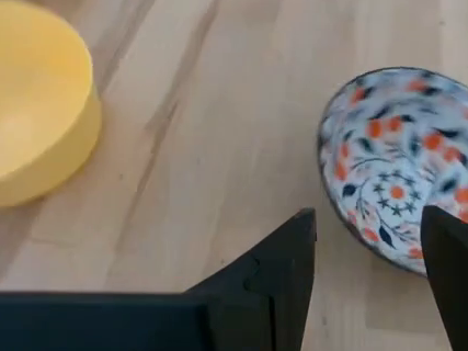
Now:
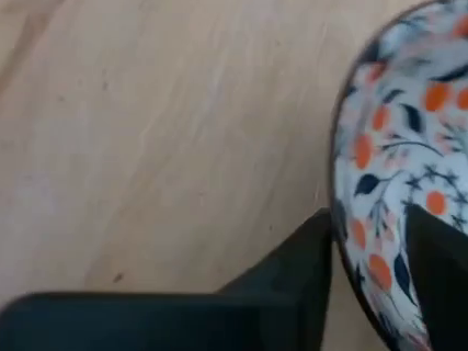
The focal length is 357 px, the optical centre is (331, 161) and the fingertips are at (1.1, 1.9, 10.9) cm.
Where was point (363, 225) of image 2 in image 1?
[354, 213]
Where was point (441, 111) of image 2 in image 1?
[381, 136]
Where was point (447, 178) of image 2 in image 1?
[400, 175]
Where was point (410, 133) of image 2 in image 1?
[367, 154]
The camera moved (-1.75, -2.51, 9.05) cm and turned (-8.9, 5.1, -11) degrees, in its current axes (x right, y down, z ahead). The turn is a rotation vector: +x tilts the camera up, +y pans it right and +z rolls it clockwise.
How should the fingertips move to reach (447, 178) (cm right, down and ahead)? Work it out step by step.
In image 1: (400, 175)
Lens distortion: small
Without the rotation = (400, 175) rotated by (8.9, -5.1, 11) degrees = (369, 130)
Parallax in x = 369 - 447 = -78 px
Pixels from centre = 369 - 331 = 38 px
Depth = (focal length * move right - pixels from centre * move ahead) / parallax = (357 * (-1.75) - 38 * 9.05) / (-78) = (-624.75 - 343.9) / (-78) = -968.65 / (-78) = 12.4 cm
Right of the camera = (x - centre x) * depth / focal length = (447 - 331) * 12.4 / 357 = 4.0 cm
Down from the camera = (y - centre y) * depth / focal length = (178 - 161) * 12.4 / 357 = 0.6 cm
From the fingertips = (right, down, depth) - fingertips = (4.0, 0.6, 12.4) - (1.1, 1.9, 10.9) = (2.9, -1.3, 1.5) cm
Would closing now pinch that exact spot? no
